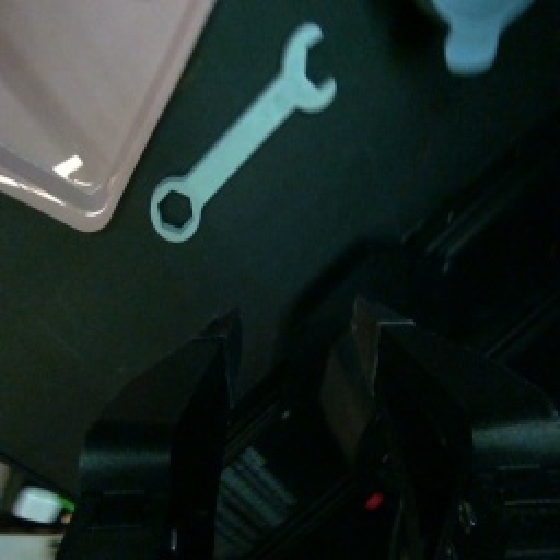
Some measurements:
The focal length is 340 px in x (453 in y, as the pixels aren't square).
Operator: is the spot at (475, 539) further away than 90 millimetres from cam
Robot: no
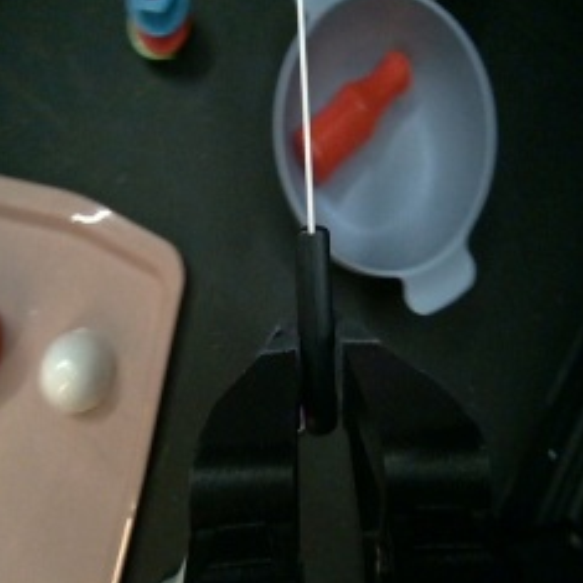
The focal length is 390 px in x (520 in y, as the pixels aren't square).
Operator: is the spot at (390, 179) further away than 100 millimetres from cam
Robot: yes
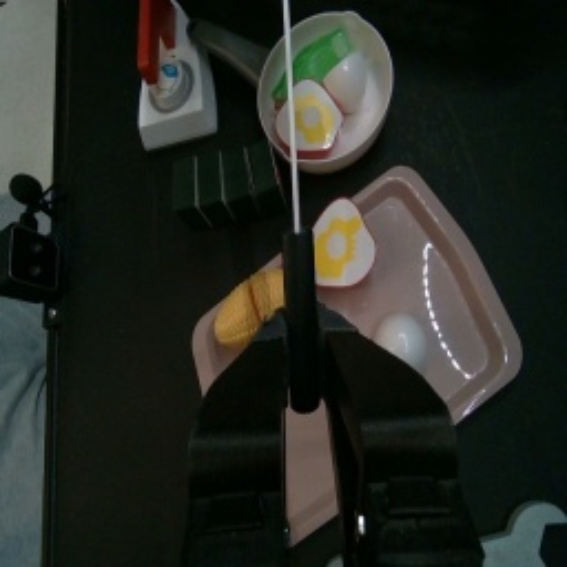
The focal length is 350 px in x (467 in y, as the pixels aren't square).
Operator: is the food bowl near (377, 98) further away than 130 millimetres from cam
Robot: yes
